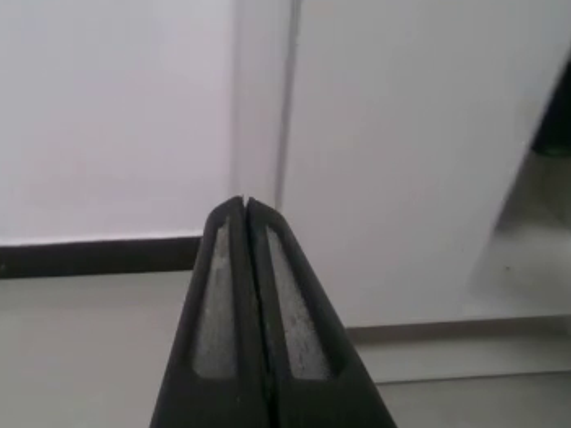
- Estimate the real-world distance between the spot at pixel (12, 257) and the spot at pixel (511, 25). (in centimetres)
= 58.7
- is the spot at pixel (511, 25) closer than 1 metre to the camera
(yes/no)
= Yes
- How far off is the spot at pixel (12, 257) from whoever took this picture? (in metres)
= 0.635
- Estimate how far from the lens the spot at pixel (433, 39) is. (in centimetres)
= 38.7
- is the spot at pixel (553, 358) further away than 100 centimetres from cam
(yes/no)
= No
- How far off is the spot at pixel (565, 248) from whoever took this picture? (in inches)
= 25.7
